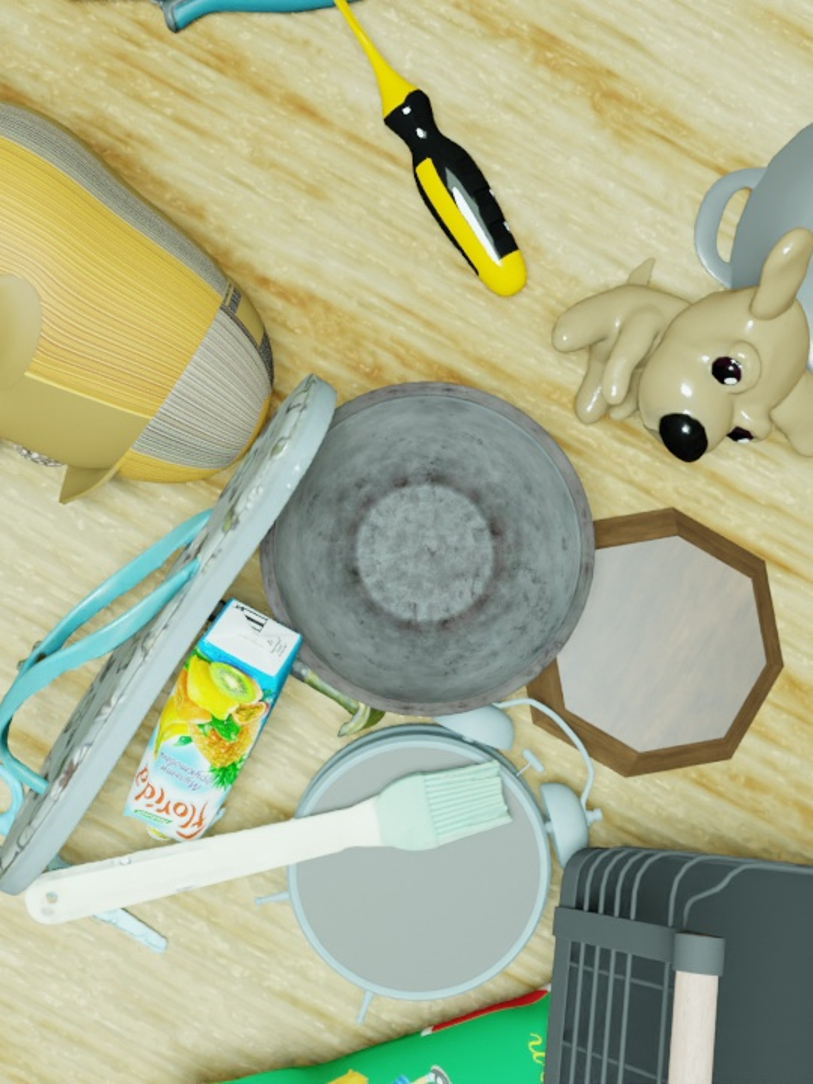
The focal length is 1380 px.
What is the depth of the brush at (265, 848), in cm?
60.8
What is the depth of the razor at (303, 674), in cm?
64.6
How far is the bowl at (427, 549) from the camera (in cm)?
62.9
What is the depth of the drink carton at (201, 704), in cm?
60.9
